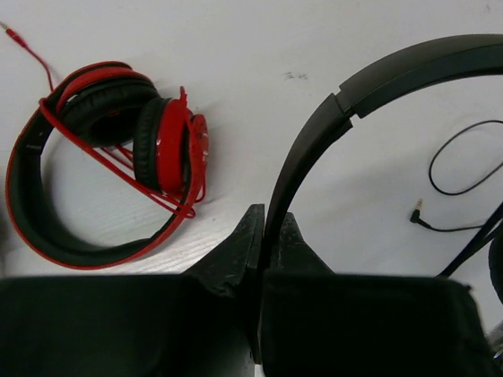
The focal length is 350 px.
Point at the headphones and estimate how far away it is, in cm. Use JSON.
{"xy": [106, 105], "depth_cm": 28.9}
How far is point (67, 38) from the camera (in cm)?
38.1
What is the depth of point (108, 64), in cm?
30.7
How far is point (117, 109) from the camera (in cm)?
29.8
